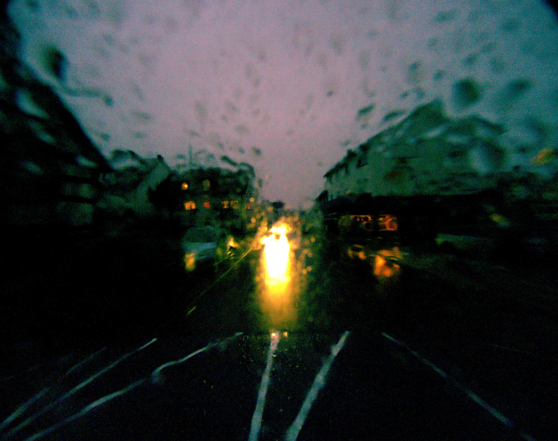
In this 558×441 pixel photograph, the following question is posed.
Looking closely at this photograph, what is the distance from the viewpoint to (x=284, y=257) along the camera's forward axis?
1056cm

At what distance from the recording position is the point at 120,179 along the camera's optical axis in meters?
31.8

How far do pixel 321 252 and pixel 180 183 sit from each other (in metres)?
25.4

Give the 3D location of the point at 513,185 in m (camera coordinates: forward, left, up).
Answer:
(39.73, -44.02, 6.62)

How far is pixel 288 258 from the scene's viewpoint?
10.1 m

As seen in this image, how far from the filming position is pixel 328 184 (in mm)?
36557

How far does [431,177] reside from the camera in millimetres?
19987

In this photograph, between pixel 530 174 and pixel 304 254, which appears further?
pixel 530 174

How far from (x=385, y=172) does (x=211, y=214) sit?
24.9 metres

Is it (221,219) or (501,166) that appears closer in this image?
(501,166)

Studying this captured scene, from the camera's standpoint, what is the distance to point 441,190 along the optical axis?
19859 mm

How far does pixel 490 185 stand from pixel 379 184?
949 cm

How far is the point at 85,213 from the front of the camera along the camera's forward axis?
7461mm

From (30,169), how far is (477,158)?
1144 inches

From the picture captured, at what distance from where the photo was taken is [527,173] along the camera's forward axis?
141 feet

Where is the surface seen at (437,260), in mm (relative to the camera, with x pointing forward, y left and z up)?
(8378, -6378, -1604)

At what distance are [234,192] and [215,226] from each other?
631cm

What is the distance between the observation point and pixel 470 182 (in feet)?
64.5

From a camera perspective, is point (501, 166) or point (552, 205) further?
point (552, 205)

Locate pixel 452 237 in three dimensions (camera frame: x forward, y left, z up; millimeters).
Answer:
(10257, -8505, -837)

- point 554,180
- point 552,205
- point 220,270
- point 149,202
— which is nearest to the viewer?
point 220,270

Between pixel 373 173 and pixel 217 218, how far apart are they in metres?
19.8

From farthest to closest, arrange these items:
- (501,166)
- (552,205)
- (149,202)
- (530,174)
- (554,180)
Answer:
1. (554,180)
2. (530,174)
3. (149,202)
4. (552,205)
5. (501,166)
